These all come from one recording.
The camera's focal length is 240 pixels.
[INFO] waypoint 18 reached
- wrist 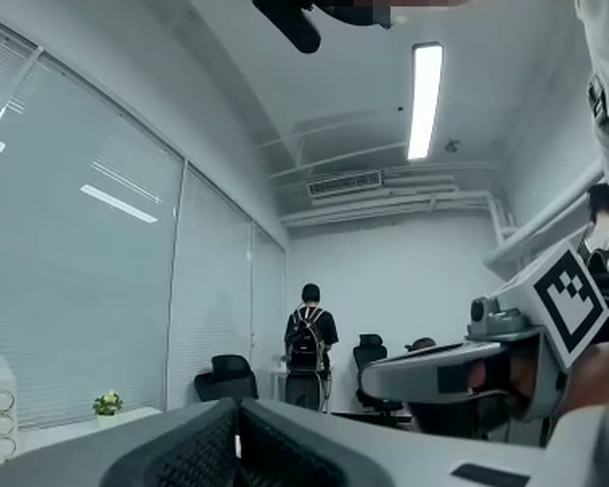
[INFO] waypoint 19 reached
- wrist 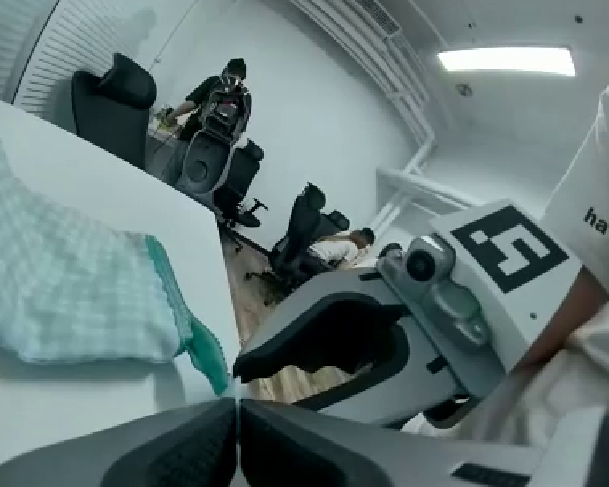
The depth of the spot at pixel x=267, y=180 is 299cm.
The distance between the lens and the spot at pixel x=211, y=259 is 30cm.
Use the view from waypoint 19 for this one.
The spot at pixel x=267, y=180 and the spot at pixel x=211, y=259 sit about 283cm from each other.
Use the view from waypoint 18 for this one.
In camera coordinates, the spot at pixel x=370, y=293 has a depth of 321cm.
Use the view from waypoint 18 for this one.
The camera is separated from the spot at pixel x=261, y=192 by 279cm.
